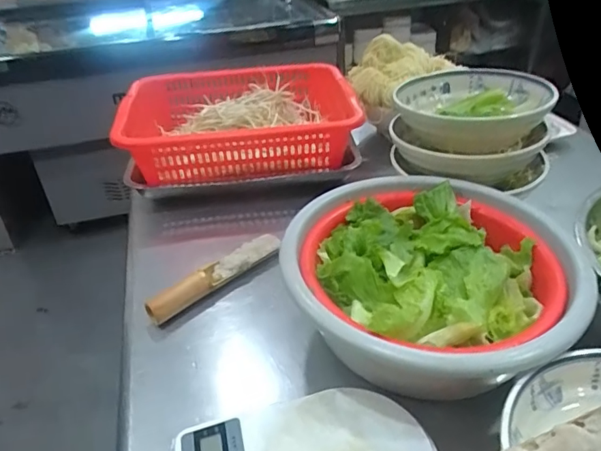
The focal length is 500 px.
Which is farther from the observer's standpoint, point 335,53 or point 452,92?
point 335,53

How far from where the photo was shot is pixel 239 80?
105.8 cm

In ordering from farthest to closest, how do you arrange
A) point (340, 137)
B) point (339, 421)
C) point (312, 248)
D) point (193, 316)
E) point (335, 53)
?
1. point (335, 53)
2. point (340, 137)
3. point (193, 316)
4. point (312, 248)
5. point (339, 421)

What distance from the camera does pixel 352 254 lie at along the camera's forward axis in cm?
53.1

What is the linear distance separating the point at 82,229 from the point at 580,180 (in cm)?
187.9

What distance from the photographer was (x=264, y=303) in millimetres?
612

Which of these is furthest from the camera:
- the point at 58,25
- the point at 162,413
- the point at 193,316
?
the point at 58,25

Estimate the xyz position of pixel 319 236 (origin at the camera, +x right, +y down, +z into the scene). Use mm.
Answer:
(23, 12, 581)

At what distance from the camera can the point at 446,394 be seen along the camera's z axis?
48.3 cm

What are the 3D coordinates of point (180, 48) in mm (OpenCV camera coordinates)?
(-496, -733, 2076)

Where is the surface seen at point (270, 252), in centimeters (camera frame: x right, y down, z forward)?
(-4.2, 3.7, 68.7)

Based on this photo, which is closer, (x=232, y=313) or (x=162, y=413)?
(x=162, y=413)

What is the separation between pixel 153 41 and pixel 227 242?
151.4cm

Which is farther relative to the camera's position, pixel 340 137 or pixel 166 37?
pixel 166 37

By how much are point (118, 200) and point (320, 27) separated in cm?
118.0

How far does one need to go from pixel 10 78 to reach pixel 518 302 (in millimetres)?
1719

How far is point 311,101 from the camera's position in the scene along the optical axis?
103.5 cm

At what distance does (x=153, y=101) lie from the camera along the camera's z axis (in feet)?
3.125

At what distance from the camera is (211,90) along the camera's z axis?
3.352 ft

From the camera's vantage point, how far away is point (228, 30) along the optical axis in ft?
7.111

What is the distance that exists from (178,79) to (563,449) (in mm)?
898

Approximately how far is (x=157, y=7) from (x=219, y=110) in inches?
72.47

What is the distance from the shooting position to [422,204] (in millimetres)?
592
